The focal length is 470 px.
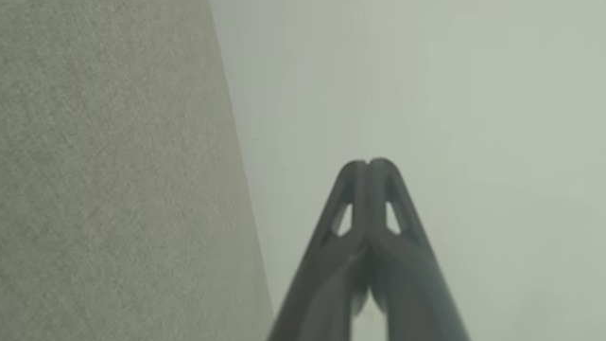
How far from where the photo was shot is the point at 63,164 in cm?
21.0

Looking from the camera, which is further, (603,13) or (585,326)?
(585,326)

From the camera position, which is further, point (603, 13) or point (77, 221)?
point (603, 13)

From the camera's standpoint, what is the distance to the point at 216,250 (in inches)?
14.66

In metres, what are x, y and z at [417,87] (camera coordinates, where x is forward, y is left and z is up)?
(0.613, -0.153, 0.113)

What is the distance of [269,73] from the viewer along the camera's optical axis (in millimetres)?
639

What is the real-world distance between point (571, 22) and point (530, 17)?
5.3 cm

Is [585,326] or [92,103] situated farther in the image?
[585,326]

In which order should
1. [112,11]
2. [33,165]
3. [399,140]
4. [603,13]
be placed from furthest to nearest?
1. [399,140]
2. [603,13]
3. [112,11]
4. [33,165]

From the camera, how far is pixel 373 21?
56.9cm

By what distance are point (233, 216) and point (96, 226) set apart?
18.1cm

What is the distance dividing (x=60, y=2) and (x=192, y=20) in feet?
0.404

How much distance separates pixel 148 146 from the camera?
0.891ft

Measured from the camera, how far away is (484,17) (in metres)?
0.541

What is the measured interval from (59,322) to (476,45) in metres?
0.527

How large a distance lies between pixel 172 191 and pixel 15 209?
0.114 meters

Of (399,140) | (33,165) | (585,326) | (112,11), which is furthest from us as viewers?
(585,326)

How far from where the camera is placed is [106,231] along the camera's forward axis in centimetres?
23.9

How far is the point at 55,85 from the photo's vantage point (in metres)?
0.202

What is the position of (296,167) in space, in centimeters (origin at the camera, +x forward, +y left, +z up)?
(72.6, 1.1, 0.5)

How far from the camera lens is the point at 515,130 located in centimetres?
62.6

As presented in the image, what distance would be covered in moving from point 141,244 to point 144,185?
32 mm

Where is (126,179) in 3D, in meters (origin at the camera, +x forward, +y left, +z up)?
(0.252, 0.089, -0.004)
